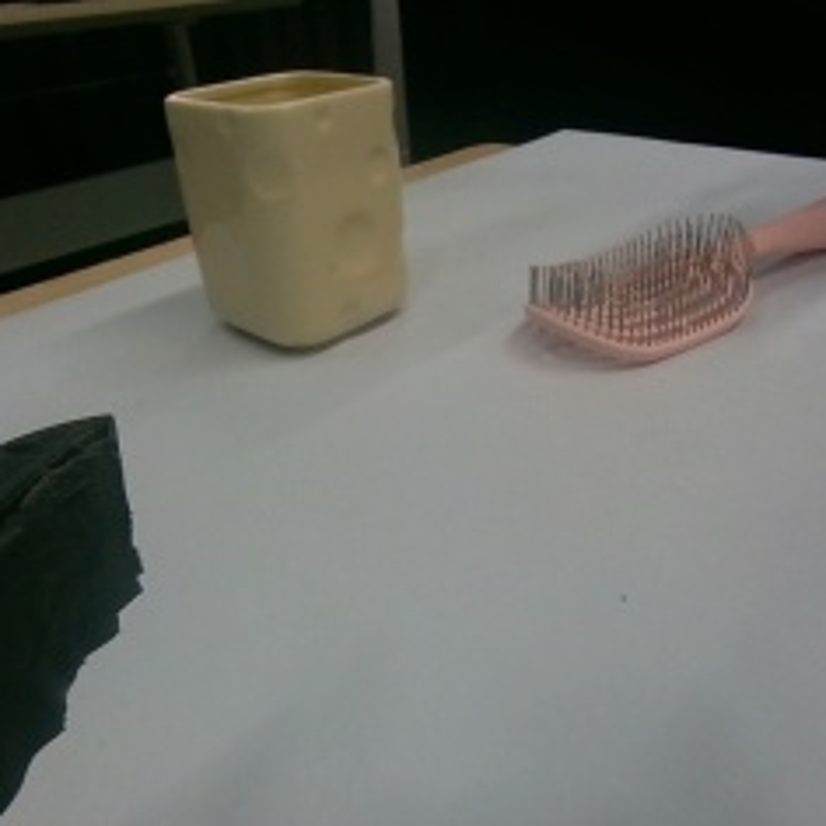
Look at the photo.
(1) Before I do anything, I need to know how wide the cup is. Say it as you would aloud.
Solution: ten centimetres
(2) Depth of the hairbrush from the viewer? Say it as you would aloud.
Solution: thirty-six centimetres
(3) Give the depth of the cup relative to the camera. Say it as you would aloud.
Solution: thirty-one centimetres
